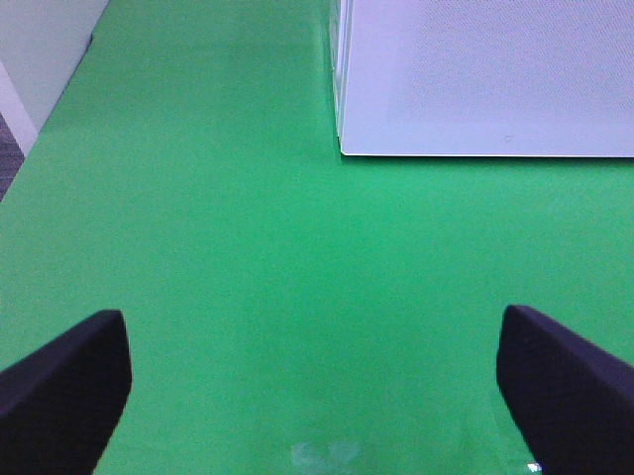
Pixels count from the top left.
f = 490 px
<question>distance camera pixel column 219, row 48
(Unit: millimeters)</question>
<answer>It's 668 mm away.</answer>
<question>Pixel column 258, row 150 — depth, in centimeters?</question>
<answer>It's roughly 53.4 cm from the lens.</answer>
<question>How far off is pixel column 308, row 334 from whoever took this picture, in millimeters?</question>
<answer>Somewhere near 391 mm.</answer>
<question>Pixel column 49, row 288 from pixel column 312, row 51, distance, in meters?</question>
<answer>Estimated: 0.439 m.</answer>
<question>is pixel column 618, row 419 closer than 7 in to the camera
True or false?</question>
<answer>True.</answer>
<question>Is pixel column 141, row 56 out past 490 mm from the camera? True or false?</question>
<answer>True.</answer>
